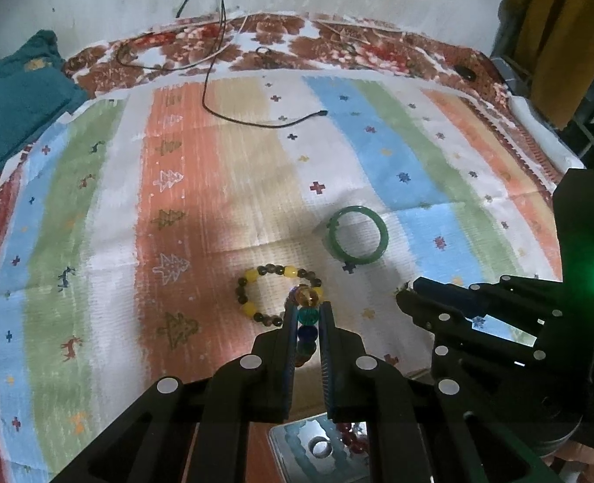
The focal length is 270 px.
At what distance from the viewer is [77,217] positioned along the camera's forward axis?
271 millimetres

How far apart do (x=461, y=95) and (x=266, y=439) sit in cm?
99.2

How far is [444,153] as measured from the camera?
447 mm

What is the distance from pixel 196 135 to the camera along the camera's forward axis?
1.220 feet

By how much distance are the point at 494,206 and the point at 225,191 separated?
459 mm

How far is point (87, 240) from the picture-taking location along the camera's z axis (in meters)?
0.256

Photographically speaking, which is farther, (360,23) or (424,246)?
(360,23)

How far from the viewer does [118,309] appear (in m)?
0.227

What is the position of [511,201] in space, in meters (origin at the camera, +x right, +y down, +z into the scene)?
(0.439, -0.085, 0.417)

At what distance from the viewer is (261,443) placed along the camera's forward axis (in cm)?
18.5

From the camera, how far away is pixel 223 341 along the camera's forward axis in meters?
0.232

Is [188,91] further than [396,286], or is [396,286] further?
[188,91]

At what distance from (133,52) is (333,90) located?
0.575 m

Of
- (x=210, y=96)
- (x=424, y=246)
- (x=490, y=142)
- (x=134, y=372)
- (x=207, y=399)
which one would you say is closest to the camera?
(x=207, y=399)

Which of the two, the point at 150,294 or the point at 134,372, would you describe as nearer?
the point at 134,372

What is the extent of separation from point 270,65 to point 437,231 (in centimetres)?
52.2

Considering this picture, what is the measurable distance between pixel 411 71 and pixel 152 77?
725 mm

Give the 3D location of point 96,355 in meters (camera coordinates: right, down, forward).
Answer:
(-0.206, 0.114, 0.197)

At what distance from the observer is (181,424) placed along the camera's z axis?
0.057 metres

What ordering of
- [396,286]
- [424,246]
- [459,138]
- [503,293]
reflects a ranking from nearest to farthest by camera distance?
[503,293] < [396,286] < [424,246] < [459,138]

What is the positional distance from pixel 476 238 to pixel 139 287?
45.4cm

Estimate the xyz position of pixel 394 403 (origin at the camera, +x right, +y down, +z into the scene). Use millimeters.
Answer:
(25, 42, 58)

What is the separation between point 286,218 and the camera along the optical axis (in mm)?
315
